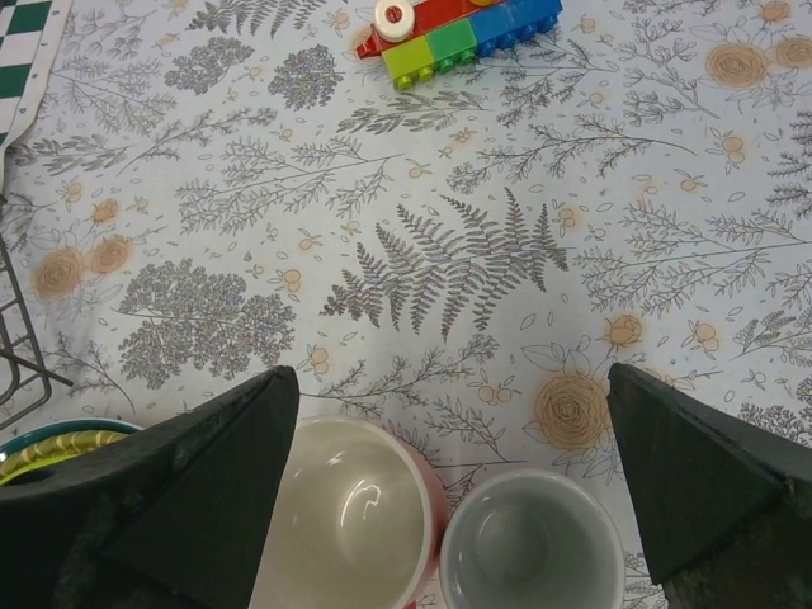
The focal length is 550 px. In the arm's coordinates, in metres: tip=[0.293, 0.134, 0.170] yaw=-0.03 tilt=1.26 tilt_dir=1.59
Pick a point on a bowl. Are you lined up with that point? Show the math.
Bowl: at (360, 508)
Where the gripper would land if lowered vertically: (499, 454)
Gap right in the picture ≈ -0.077 m
Gap up in the picture ≈ -0.028 m
Picture right, in the arm's axes = (cos(yaw), sin(yaw)) = (cos(-0.03), sin(-0.03)) = (1.000, -0.030)
Picture up, in the arm's axes = (-sin(yaw), cos(yaw)) = (0.030, 1.000)
Move = gap right × picture right + gap up × picture up = -0.077 × (1.000, -0.030) + (-0.028) × (0.030, 1.000) = (-0.078, -0.026) m
Goal = tip + move = (0.293, 0.134) + (-0.078, -0.026) = (0.215, 0.108) m
Length of the move = √((-0.078)² + (-0.026)²) = 0.082 m
Lined up (within 0.02 m)? 0.082 ≥ 0.02, so no
